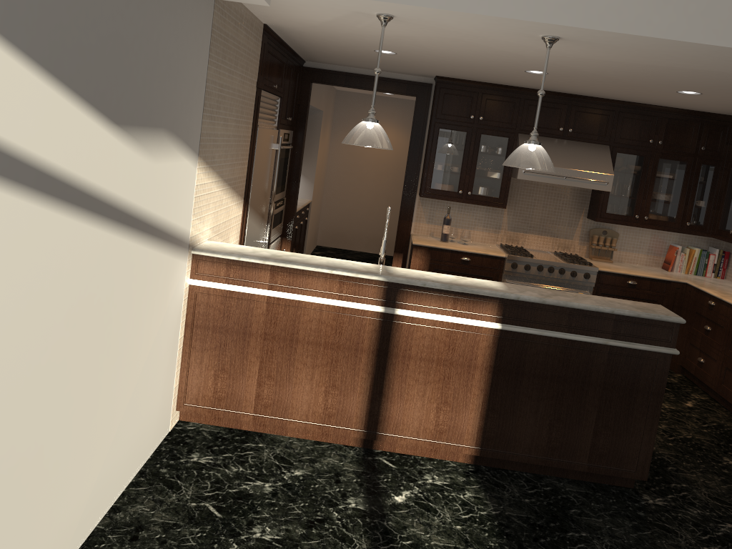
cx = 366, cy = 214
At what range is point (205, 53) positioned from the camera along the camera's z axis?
3.40m

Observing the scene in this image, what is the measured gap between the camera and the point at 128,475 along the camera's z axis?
10.2 ft

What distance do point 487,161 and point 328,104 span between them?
3.50 meters

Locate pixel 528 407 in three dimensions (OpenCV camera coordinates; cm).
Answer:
(95, 113, 370)

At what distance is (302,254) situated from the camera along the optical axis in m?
3.91

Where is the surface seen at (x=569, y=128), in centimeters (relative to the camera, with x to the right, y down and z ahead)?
(208, -88, 645)

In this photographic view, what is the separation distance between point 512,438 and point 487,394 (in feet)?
1.01

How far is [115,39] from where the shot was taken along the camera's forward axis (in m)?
2.33

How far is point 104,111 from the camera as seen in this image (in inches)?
91.2

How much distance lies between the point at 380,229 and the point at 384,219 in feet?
0.59

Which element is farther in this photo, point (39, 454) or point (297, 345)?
point (297, 345)

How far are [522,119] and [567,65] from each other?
1.80 meters

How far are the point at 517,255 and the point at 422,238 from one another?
990 millimetres

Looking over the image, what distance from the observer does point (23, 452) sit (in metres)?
2.09

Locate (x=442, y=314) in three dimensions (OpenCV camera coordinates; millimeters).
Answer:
(444, 574, 3649)

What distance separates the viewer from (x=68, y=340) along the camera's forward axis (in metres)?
2.29

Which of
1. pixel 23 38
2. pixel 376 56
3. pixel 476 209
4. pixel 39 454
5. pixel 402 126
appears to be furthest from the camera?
pixel 402 126

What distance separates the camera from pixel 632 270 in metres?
6.41

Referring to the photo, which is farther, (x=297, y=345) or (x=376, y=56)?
(x=376, y=56)

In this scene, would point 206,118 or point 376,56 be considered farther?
point 376,56

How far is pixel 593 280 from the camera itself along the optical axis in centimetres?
625

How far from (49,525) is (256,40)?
3264 millimetres

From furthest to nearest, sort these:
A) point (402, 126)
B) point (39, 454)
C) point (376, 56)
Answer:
point (402, 126) → point (376, 56) → point (39, 454)
